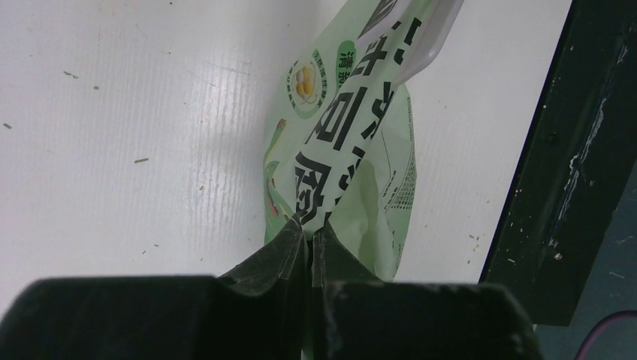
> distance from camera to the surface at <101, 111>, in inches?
9.8
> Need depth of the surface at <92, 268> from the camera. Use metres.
0.276
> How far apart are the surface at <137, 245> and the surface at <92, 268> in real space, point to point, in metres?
0.042
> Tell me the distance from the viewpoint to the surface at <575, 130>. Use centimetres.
32.9
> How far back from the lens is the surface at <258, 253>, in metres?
0.096
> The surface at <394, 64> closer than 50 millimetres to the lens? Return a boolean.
false
